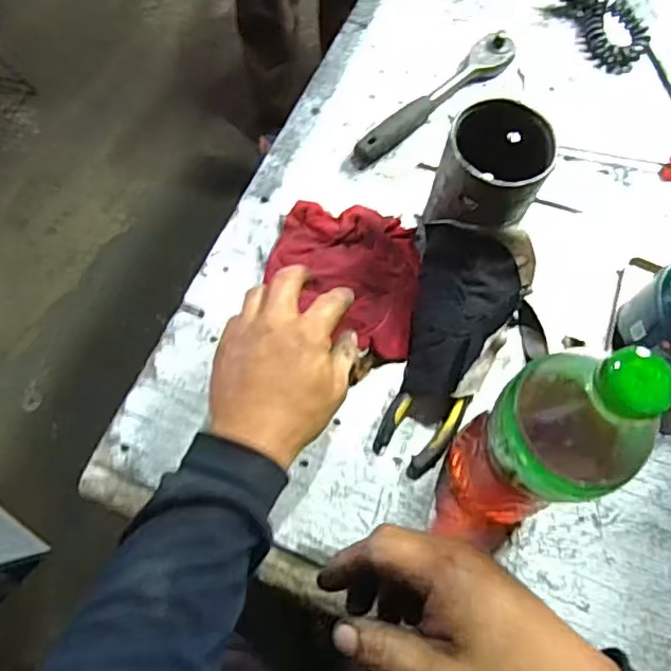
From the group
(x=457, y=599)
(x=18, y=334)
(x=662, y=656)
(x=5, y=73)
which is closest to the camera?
(x=457, y=599)

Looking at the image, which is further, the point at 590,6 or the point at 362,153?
the point at 590,6

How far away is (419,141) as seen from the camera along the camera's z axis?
2.054 ft

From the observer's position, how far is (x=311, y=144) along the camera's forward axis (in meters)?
0.625

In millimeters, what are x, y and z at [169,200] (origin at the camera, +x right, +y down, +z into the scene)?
(-414, -341, 1482)

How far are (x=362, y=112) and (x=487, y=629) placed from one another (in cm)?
51.5

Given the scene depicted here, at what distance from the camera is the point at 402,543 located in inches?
13.51

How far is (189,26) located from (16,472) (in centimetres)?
131.1

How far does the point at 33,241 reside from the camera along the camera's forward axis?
5.086 ft

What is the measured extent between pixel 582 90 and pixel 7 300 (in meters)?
1.369

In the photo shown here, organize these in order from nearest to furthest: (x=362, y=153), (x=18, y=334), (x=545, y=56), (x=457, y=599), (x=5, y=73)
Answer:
(x=457, y=599) → (x=362, y=153) → (x=545, y=56) → (x=18, y=334) → (x=5, y=73)

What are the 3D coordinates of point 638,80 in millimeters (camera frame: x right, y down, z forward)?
(353, -297, 666)

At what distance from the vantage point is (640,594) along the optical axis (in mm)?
487

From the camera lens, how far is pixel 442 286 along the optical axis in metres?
0.532

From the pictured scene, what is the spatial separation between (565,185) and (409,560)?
0.445m

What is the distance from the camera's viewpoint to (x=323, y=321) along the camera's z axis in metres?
0.430

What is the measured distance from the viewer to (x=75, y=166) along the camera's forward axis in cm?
163.0

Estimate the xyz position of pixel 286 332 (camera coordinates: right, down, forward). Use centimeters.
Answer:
(-3.4, -0.3, 41.6)

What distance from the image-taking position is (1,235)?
1.572m

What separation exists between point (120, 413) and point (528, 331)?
0.371m

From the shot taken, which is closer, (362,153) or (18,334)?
(362,153)

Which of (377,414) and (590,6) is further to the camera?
(590,6)

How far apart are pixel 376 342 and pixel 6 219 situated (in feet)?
4.717
